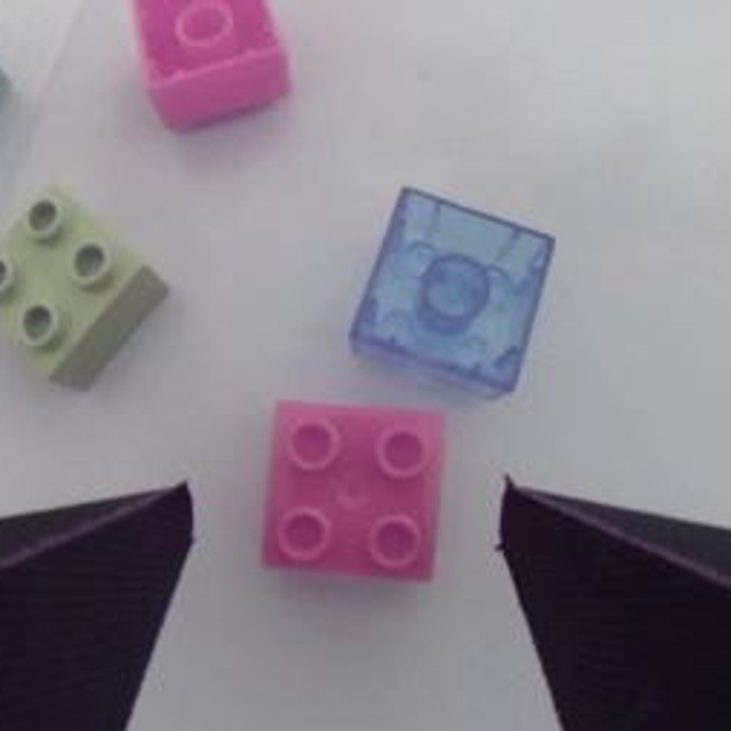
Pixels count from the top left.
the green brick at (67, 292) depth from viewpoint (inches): 4.8
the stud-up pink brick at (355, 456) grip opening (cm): 3.0
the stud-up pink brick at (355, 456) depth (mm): 115
